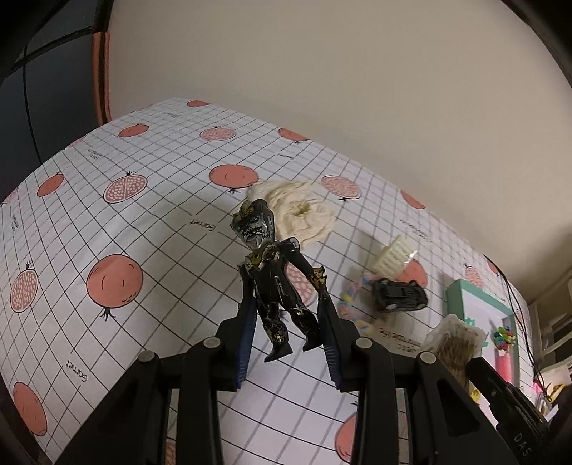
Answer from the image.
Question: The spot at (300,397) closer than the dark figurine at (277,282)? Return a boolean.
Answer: false

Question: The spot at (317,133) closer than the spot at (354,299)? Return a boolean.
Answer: false

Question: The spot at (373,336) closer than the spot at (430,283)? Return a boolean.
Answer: true

